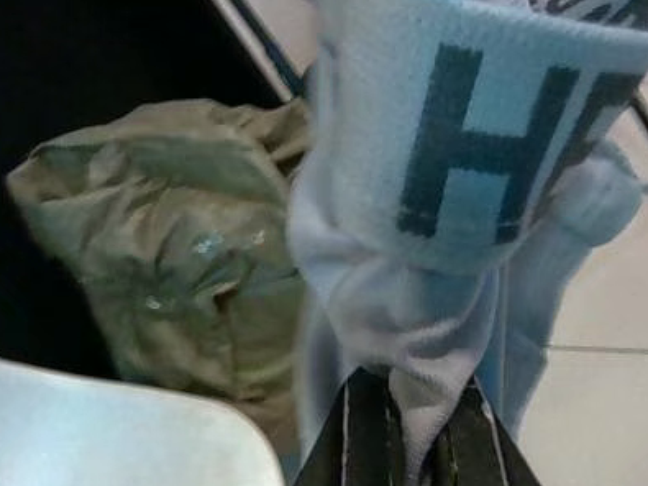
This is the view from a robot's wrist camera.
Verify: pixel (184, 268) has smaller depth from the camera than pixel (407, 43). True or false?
false
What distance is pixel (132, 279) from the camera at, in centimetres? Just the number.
90.5
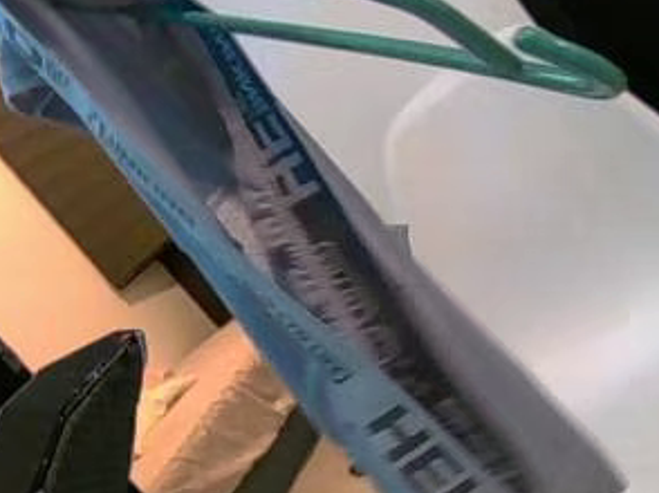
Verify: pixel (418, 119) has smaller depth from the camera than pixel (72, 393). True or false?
false
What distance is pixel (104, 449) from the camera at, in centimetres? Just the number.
9.7
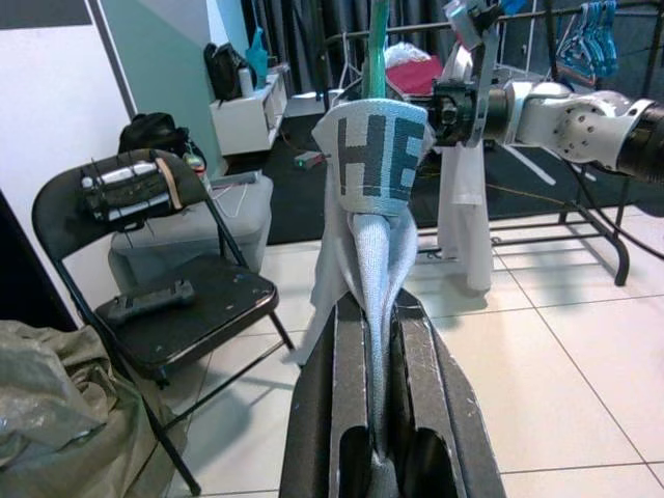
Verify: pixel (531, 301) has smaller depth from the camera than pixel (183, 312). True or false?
false
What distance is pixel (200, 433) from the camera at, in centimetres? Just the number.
115.4
